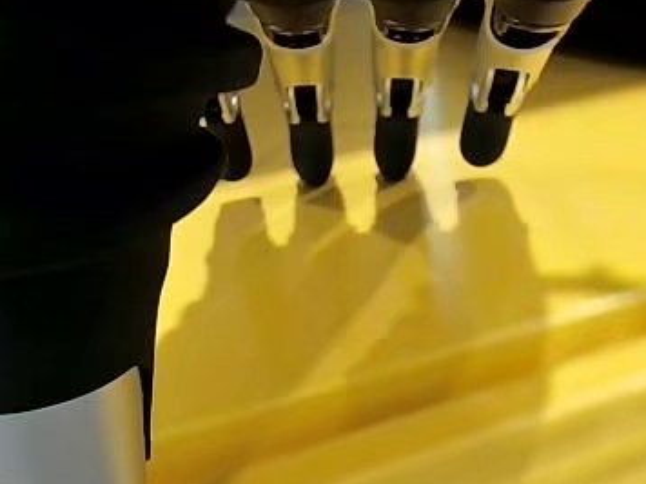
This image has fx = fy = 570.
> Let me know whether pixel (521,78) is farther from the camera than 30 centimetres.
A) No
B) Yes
A
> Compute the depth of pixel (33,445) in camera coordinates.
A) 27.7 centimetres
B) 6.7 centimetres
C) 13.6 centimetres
B
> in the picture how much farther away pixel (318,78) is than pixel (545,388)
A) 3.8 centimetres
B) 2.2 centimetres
B
